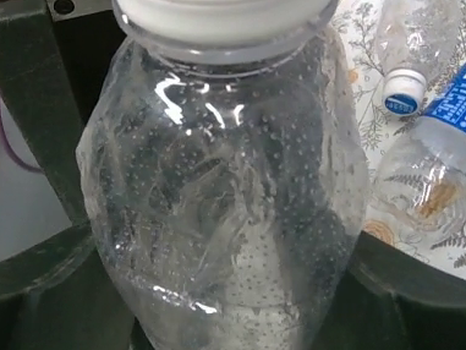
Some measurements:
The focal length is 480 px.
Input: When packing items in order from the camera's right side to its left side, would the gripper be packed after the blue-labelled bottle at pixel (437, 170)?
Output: yes
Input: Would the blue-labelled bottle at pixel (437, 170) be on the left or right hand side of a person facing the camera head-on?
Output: left
